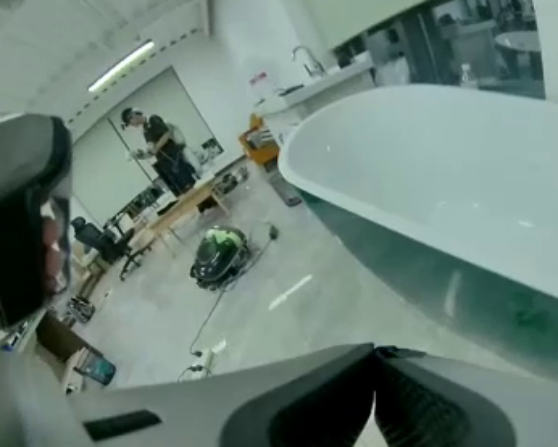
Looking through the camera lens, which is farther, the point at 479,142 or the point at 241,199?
the point at 241,199

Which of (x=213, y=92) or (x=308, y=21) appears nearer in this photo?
(x=308, y=21)

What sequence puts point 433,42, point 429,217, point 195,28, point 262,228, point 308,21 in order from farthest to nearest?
1. point 195,28
2. point 262,228
3. point 308,21
4. point 433,42
5. point 429,217

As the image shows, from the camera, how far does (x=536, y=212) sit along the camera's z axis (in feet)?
1.58

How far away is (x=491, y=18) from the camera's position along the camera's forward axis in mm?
645

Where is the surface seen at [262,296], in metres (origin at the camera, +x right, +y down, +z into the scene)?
(-0.107, 0.409, 1.410)

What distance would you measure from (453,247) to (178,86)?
6057mm

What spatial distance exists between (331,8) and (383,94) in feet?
2.94

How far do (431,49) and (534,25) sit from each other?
21.63 inches

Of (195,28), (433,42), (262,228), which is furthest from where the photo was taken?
(195,28)

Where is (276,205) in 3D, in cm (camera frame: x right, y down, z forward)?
(-2.6, -16.7, 236.1)

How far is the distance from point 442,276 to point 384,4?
127.5cm

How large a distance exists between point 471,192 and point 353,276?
2.114 feet

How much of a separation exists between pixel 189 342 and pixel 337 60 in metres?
2.17

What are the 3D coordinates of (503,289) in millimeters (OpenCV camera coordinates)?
(284, 92, 219)

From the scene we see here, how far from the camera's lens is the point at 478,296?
11.51 inches

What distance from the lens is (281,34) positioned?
5.679 feet

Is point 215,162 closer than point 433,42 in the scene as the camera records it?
No

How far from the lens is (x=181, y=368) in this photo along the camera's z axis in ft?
4.47

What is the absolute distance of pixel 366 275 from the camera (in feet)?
3.40

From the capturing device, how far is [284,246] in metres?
1.68

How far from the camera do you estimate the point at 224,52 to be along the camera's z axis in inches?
175.16

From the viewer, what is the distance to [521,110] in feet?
1.39
